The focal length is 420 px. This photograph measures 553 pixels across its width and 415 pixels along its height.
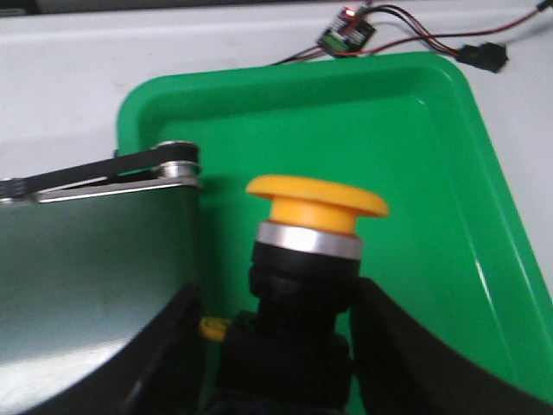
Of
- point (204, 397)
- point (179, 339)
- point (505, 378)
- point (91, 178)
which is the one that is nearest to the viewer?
point (204, 397)

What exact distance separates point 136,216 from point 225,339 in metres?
0.15

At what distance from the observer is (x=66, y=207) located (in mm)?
223

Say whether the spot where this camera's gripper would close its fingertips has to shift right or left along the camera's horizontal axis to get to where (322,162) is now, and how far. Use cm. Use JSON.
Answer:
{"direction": "right", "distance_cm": 3.5}

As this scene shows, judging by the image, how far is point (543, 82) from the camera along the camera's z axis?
39.1cm

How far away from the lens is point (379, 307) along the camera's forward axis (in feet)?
0.31

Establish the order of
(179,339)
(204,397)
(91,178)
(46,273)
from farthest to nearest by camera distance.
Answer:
(91,178), (46,273), (179,339), (204,397)

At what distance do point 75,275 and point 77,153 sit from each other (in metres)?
0.12

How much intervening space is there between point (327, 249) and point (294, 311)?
0.02m

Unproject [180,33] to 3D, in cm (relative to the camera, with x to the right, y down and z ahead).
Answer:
(-7.7, -13.5, 35.2)

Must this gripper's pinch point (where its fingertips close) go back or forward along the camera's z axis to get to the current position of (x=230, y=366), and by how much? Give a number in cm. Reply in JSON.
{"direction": "back", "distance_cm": 2.3}

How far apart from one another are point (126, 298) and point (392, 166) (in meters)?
0.22

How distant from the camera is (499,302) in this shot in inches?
11.91

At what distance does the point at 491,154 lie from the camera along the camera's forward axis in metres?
0.32

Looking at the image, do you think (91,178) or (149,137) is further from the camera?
(149,137)

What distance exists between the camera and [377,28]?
0.37 m

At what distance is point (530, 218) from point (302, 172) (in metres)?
0.18

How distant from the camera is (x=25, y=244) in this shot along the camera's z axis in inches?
8.43

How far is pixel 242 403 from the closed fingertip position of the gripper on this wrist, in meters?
0.03

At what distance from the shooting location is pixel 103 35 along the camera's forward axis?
0.34 meters

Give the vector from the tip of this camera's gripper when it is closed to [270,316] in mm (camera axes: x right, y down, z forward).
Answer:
(-4, -4, -17)

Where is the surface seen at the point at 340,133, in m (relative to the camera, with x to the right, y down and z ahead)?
(0.052, -0.050, 0.336)

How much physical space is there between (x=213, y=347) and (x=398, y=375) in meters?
0.03

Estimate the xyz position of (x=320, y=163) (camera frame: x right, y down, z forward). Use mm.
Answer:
(36, -26, 325)

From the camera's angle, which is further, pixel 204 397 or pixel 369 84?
pixel 369 84

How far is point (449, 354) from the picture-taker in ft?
0.25

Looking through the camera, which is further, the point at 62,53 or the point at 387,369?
the point at 62,53
